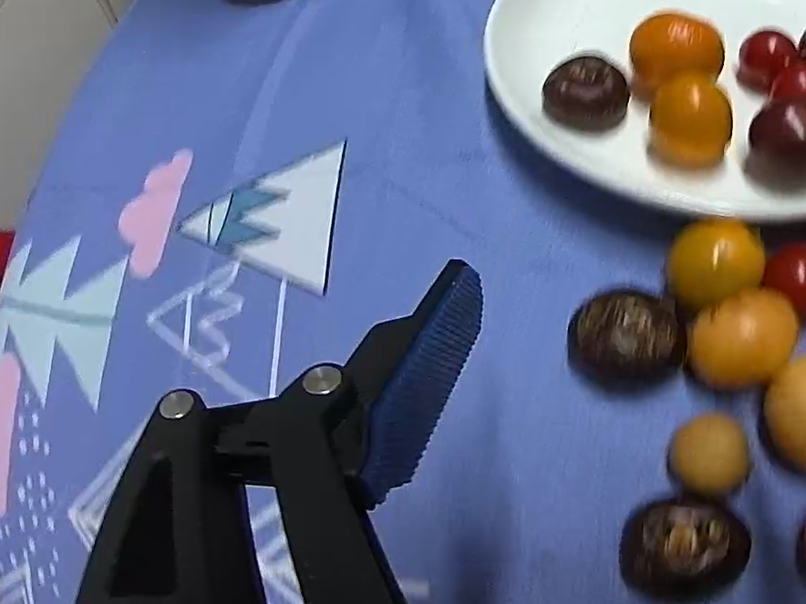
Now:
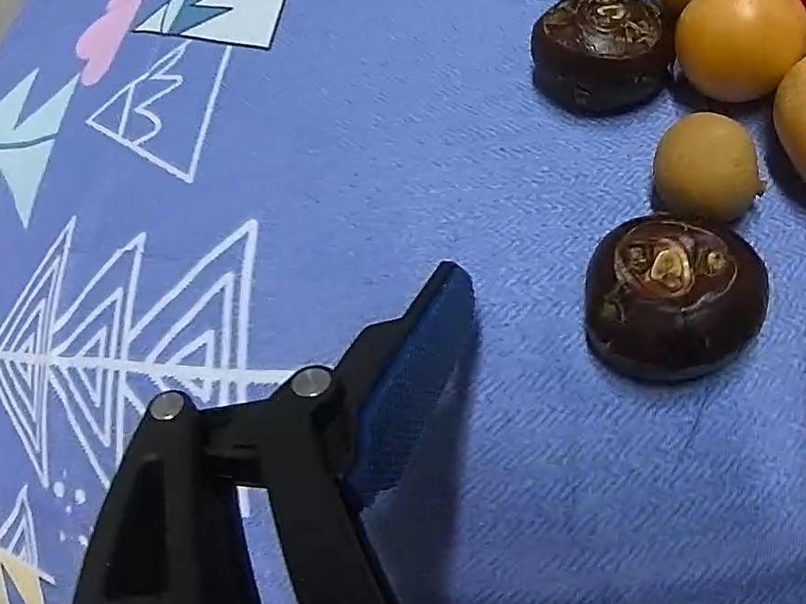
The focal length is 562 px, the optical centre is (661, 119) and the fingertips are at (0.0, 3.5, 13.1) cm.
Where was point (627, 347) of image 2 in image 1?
[651, 584]
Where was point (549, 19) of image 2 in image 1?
[581, 326]
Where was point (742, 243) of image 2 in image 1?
[734, 519]
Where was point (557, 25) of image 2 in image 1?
[589, 335]
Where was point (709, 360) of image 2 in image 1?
[709, 589]
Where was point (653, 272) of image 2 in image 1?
[669, 544]
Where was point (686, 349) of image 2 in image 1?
[693, 587]
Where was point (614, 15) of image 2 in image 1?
[638, 326]
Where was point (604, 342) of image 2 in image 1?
[634, 581]
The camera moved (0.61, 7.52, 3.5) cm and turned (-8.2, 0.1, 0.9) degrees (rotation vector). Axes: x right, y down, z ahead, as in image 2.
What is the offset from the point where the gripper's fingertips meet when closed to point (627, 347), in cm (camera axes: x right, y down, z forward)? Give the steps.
In image 1: (651, 584)
Lens distortion: too large to triangulate
Estimated depth ≈ 11.2 cm
Right of the camera ≈ -0.7 cm
Down from the camera ≈ 4.8 cm
Offset = (right, down, depth) - fingertips = (-0.7, 4.8, 11.2) - (0.0, 3.5, 13.1) = (-0.7, 1.3, -1.9) cm
Between the fingers? yes
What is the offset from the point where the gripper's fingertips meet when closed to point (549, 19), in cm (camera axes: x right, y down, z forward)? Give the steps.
In image 1: (581, 326)
Lens distortion: small
Corrected for the turn = (581, 326) rotated by (8.2, -0.1, -0.9) degrees = (586, 240)
Shift in y = 240 - 19 = 221 px
Pixels from centre = 240 - 119 = 121 px
Depth = (focal length × move down - pixels from centre × move ahead) / shift = (562 × 7.52 - 121 × 3.5) / 221 = (4226.24 - 423.5) / 221 = 3802.74 / 221 = 17.2 cm
Right of the camera = (x - centre x) × depth / focal length = (549 - 661) × 17.2 / 562 = -3.4 cm
Down from the camera = (y - centre y) × depth / focal length = (19 - 119) × 17.2 / 562 = -3.1 cm
Offset = (right, down, depth) - fingertips = (-3.4, -3.1, 17.2) - (0.0, 3.5, 13.1) = (-3.4, -6.6, 4.1) cm
Between the fingers? no
